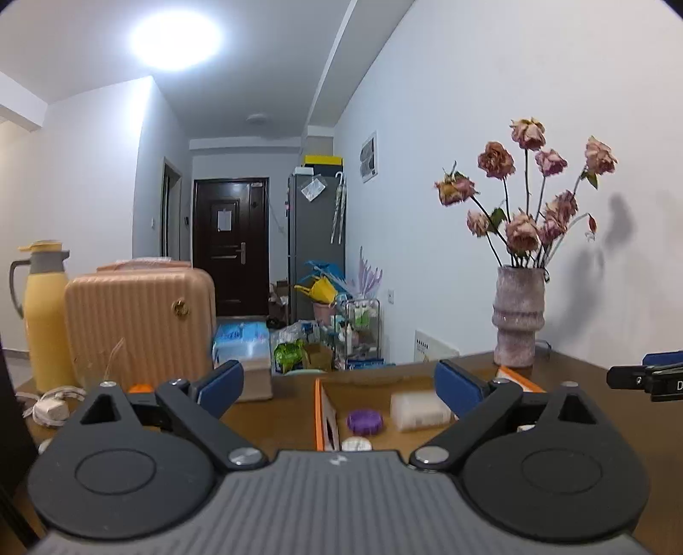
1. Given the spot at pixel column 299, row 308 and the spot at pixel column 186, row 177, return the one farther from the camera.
The spot at pixel column 186, row 177
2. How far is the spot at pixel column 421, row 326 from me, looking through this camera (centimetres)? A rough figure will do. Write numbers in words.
One hundred sixty-six centimetres
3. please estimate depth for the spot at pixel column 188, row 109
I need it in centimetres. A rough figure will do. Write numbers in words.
Three hundred eight centimetres
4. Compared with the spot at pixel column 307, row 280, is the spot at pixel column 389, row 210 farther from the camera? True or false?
False
